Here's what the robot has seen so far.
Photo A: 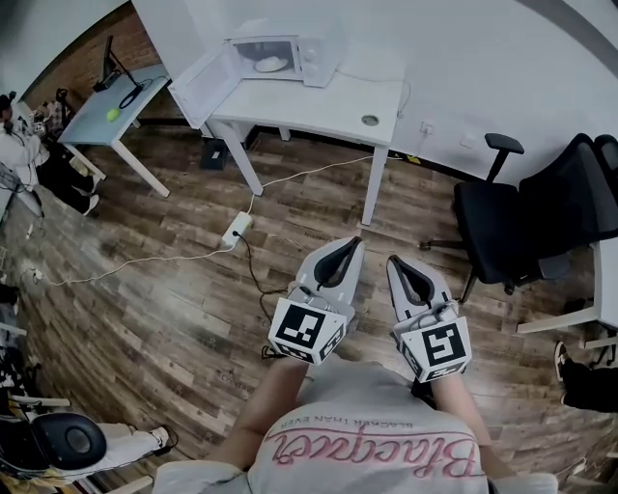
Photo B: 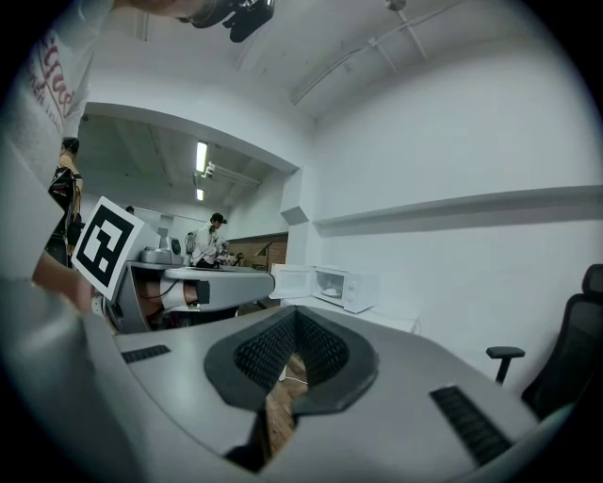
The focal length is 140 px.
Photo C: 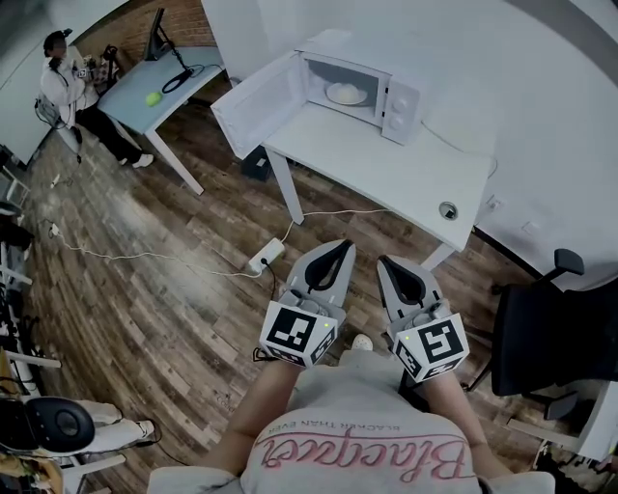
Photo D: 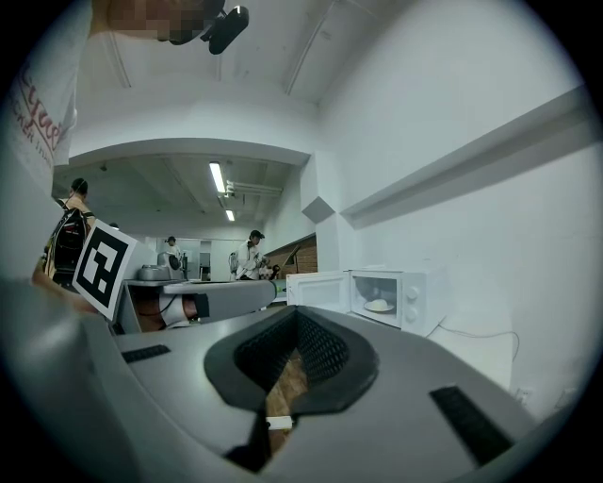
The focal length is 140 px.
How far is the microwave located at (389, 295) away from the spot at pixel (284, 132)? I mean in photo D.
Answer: 173.3cm
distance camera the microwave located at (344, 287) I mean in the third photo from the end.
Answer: 88.6cm
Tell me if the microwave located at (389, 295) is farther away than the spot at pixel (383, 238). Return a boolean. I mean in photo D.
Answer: false
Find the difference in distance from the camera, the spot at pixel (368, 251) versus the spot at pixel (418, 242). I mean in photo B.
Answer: 31.6cm
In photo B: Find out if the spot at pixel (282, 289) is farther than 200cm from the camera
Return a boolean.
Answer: false
